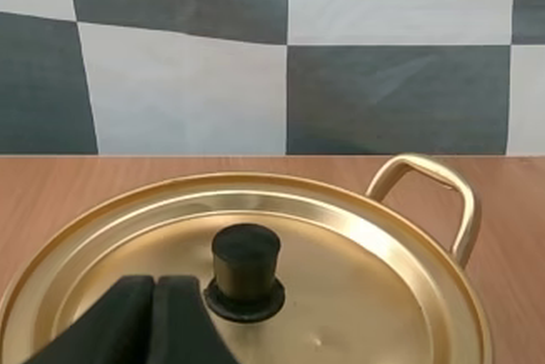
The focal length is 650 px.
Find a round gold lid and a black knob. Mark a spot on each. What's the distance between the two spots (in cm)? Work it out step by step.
Round gold lid: pixel (374, 351), depth ≈ 21.6 cm
Black knob: pixel (244, 293), depth ≈ 22.6 cm
Gap in the image plane ≈ 4.7 cm
Depth gap = 22.6 - 21.6 = 1.0 cm
Distance = √(gap in the image plane² + depth gap²) = √(4.7² + 1.0²) = 4.8 cm
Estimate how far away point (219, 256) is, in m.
0.223
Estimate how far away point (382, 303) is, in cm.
23.8
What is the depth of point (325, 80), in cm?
45.2
